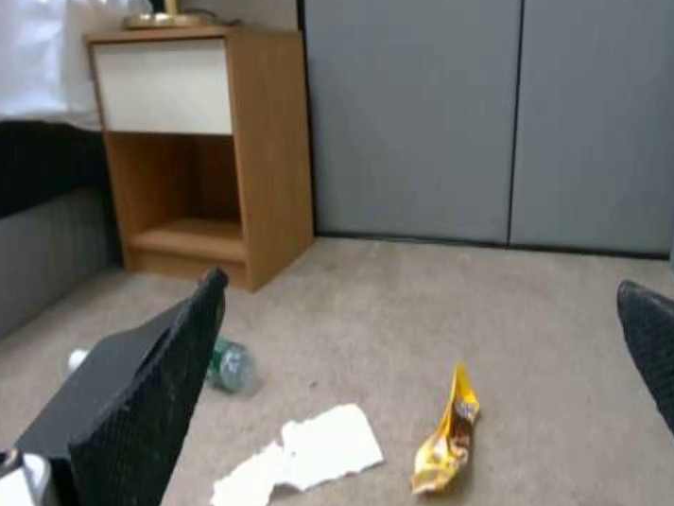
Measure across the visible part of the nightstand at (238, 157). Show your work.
Real size ≈ 49.0 cm
Edge pixels: (108, 165), (309, 153)
Size in the image = √((309 - 108)² + (165 - 153)²) = 201 px
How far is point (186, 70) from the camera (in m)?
0.970
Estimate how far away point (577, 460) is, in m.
0.620
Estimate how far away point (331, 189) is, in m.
1.354
